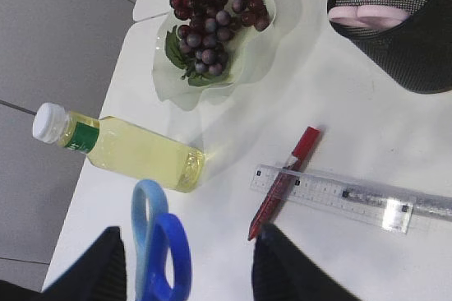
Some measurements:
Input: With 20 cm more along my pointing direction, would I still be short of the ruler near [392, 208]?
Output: Nope
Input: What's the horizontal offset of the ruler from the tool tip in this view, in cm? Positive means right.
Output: 16.5
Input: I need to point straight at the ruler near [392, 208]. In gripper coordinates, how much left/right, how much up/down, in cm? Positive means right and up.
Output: (16.5, -10.1)
